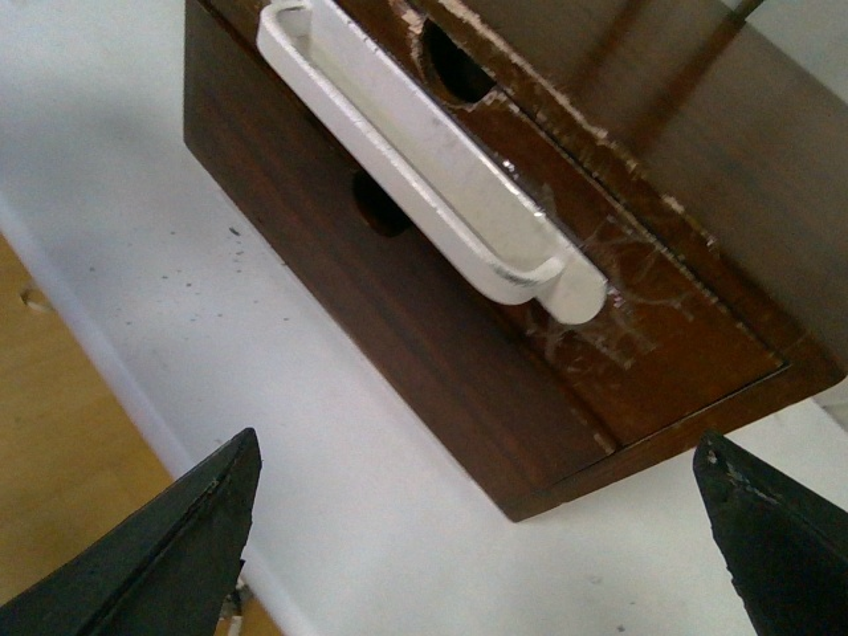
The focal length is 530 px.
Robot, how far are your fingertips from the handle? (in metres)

0.153

